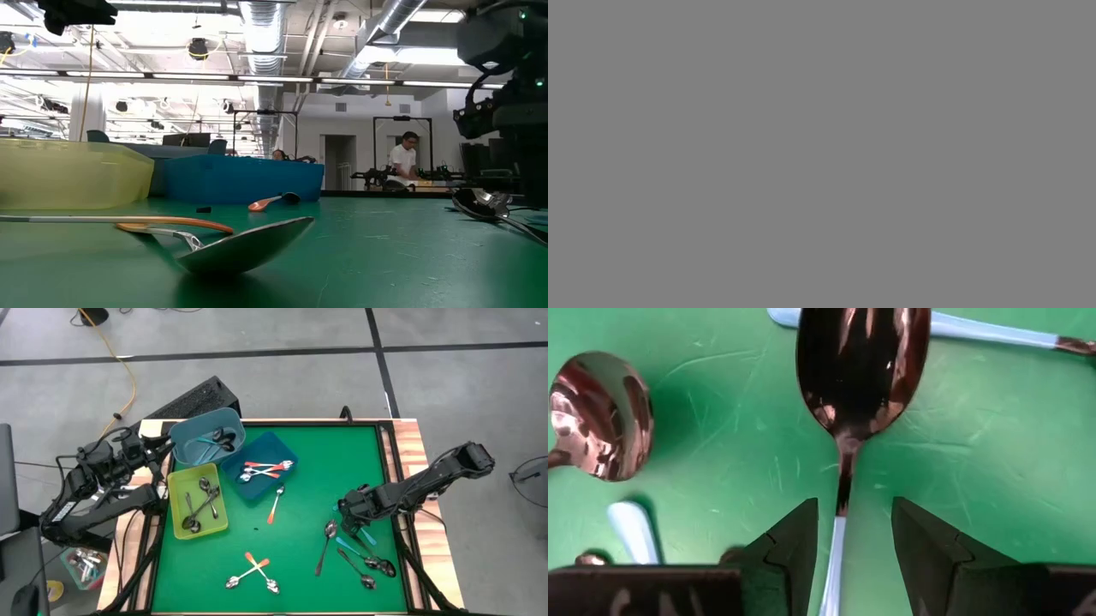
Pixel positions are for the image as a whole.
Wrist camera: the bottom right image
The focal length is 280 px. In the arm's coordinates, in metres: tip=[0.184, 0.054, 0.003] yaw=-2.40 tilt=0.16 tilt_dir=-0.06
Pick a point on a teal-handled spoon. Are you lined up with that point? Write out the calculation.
Teal-handled spoon: at (860, 359)
Going straight down, the gripper lands at: (851, 505)
Error right in the picture ~ 0.002 m
Error up in the picture ~ 0.055 m
Picture right, in the arm's axes = (cos(yaw), sin(yaw)) = (cos(-2.40), sin(-2.40)) = (-0.737, -0.675)
Picture up, in the arm's axes = (-sin(yaw), cos(yaw)) = (0.675, -0.737)
Move = error right * picture right + error up * picture up = 0.002 * (-0.737, -0.675) + 0.055 * (0.675, -0.737) = (0.036, -0.042) m
New position = tip + move = (0.184, 0.054) + (0.036, -0.042) = (0.220, 0.012) m
Length of the move = sqrt(0.036**2 + (-0.042)**2) = 0.055 m
Lined up (within 0.02 m)? 0.055 >= 0.02, so no
